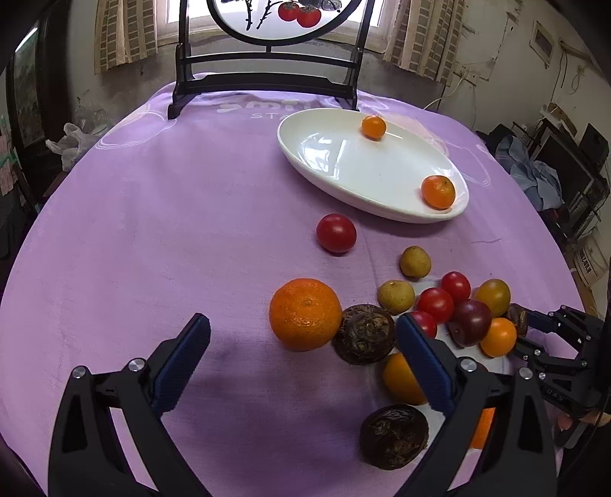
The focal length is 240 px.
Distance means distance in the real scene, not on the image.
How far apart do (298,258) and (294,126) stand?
19.5 centimetres

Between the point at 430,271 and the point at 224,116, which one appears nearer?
the point at 430,271

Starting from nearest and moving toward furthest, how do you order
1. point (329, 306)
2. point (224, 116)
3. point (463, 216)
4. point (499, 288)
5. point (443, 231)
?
point (329, 306)
point (499, 288)
point (443, 231)
point (463, 216)
point (224, 116)

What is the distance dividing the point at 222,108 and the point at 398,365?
1.468 feet

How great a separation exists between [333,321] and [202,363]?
0.087 meters

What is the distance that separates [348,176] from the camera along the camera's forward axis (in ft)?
0.834

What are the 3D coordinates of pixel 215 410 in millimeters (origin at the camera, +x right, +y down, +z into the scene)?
(-52, 95, 111)

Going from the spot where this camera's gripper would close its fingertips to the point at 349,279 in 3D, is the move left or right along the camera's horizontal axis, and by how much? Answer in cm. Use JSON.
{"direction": "right", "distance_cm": 3.7}

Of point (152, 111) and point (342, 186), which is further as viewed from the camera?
point (152, 111)

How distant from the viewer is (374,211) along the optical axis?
0.645 ft

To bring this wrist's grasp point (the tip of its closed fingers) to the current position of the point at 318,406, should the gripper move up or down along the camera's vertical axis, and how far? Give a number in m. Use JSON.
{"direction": "down", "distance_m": 0.060}

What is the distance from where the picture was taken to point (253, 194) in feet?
0.725

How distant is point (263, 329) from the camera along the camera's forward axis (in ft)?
0.484

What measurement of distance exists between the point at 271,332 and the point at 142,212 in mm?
167

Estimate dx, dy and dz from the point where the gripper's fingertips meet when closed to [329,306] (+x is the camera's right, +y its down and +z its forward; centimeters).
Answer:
(1.6, -0.4, 0.2)

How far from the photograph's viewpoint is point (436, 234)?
0.744 feet

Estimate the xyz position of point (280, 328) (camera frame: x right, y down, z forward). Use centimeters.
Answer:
(-1.2, 4.4, 12.8)

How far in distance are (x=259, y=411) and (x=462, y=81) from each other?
4.731ft

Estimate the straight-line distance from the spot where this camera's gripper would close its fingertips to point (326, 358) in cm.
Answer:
4.0

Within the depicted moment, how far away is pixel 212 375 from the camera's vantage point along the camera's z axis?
0.406ft

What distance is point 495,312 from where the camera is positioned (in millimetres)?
151

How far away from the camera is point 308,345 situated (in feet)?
0.420

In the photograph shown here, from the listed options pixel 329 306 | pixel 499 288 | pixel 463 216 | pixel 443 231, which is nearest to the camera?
pixel 329 306

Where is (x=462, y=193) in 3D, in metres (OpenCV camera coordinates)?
(0.201, -0.073, 0.238)

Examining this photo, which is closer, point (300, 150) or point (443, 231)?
point (443, 231)

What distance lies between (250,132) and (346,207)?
0.597ft

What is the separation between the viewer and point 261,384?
12.6 cm
